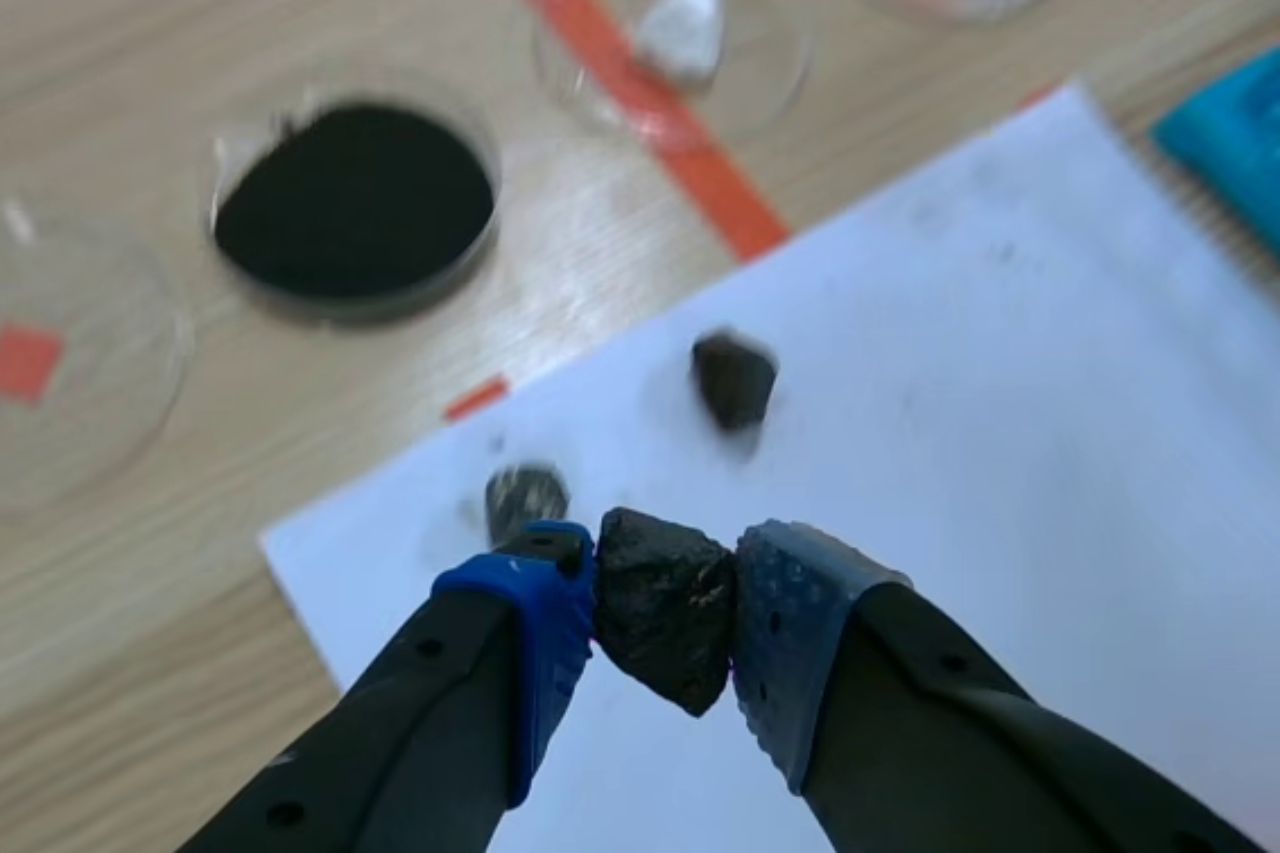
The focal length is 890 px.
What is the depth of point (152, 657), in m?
0.219
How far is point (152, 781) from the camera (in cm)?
21.0
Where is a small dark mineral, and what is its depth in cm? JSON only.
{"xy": [663, 580], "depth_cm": 14.0}
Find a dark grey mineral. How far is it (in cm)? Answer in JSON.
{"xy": [528, 492], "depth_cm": 21.6}
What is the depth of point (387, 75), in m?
0.281
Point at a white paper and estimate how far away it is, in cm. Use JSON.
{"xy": [1025, 406], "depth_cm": 25.5}
